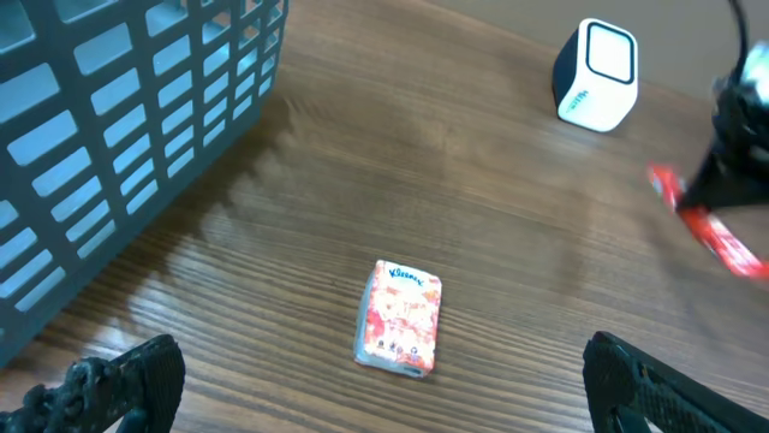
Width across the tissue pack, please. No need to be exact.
approx. 6 centimeters

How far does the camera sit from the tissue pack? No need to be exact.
approx. 27 centimeters

